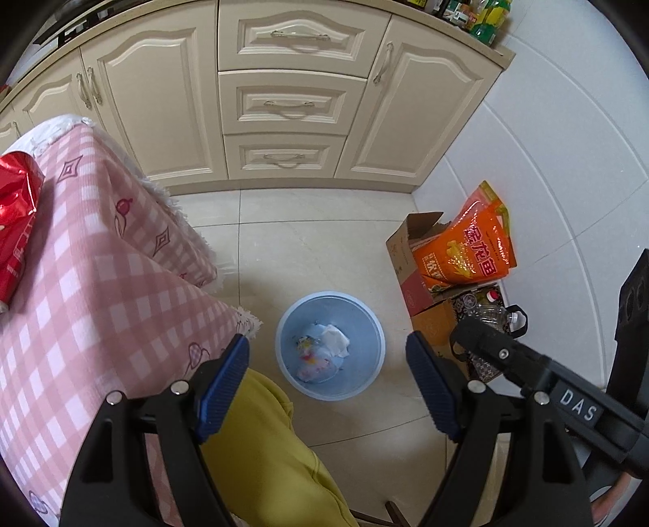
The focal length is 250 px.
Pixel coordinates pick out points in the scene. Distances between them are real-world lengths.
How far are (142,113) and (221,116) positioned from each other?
0.845 ft

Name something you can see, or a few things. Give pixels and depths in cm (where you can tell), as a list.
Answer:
- table (81, 292)
- cardboard box (410, 267): 78.9 cm
- orange bag (470, 247): 68.7 cm

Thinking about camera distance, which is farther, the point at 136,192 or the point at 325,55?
the point at 325,55

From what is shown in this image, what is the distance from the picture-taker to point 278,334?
1.669ft

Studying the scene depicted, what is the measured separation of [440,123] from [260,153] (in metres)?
0.64

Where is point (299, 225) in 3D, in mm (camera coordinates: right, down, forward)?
(-100, -171, 929)

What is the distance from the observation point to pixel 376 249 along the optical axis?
95.9 cm

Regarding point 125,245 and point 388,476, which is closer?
point 125,245

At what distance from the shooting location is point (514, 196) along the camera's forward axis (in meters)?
0.56

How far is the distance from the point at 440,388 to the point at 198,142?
2.819 ft

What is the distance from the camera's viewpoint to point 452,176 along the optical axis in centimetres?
82.2

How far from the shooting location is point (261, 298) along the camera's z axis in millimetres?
798

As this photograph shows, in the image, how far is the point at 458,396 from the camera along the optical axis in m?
0.07

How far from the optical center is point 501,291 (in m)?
0.65

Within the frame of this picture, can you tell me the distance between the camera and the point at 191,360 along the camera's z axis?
139 millimetres

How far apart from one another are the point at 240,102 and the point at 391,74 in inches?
16.92

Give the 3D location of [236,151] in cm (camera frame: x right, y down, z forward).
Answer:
(-30.0, -39.9, 73.0)

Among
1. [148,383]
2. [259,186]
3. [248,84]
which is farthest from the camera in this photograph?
[259,186]
